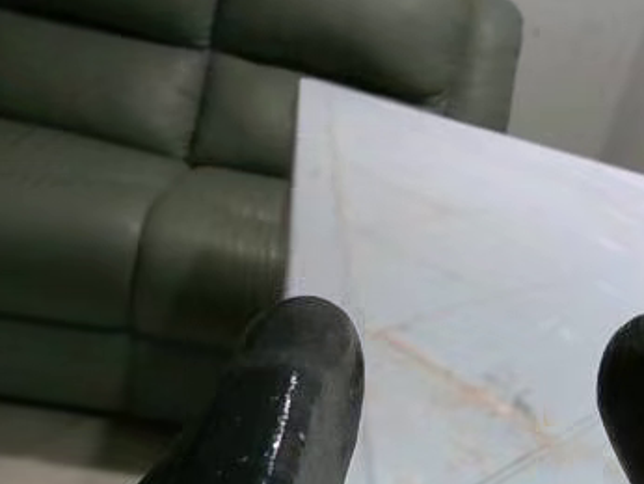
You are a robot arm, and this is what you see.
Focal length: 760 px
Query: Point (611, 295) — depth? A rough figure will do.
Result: 52 cm
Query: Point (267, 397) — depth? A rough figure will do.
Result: 7 cm
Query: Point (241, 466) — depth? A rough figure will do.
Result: 6 cm
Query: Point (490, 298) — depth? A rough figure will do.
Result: 46 cm
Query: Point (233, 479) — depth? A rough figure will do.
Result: 6 cm
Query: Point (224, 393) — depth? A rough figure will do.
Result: 7 cm
